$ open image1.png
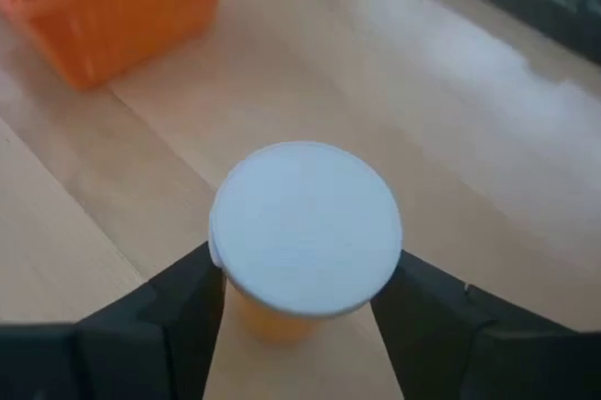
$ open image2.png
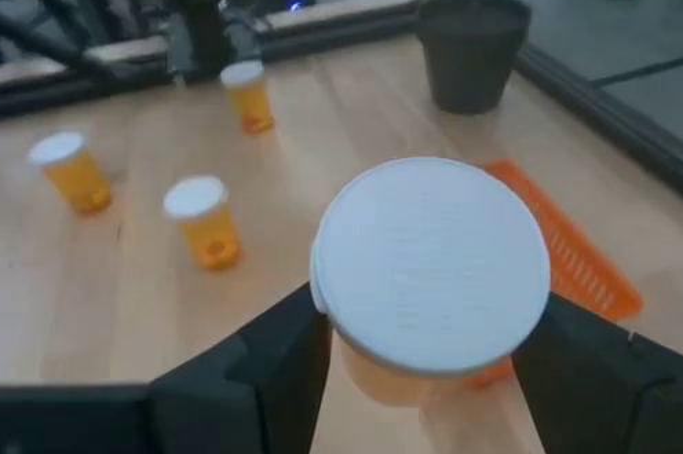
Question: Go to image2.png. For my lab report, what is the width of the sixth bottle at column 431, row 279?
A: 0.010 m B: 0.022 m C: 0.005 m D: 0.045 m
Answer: D: 0.045 m

